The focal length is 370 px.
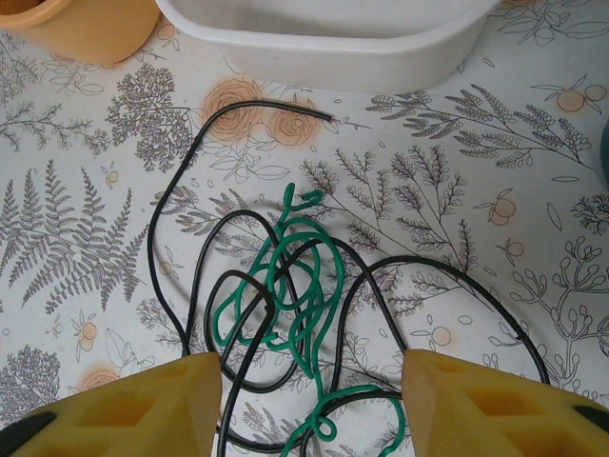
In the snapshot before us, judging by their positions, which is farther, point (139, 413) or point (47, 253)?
point (47, 253)

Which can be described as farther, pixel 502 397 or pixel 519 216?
pixel 519 216

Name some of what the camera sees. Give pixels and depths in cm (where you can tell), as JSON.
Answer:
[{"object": "white tray", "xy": [324, 39], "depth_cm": 14.3}, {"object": "green cable", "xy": [312, 275]}]

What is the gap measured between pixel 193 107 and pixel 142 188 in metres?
0.061

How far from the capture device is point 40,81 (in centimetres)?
26.9

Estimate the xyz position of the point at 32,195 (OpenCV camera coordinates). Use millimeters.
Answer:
(-193, -23, 258)

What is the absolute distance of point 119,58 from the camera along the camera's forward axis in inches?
9.50

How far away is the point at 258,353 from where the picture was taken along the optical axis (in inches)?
7.99

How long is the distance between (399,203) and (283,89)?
0.315 ft

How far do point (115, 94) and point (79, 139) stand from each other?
4.0 cm

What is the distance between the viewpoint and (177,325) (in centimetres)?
20.1

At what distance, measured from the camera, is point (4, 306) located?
0.831ft

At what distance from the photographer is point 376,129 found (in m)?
0.200

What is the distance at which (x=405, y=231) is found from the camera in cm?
19.0

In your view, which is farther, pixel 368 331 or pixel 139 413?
pixel 368 331

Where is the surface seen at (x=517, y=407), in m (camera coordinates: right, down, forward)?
(0.039, 0.033, 0.069)

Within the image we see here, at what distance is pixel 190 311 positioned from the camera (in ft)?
0.700

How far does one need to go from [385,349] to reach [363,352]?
1.2 cm
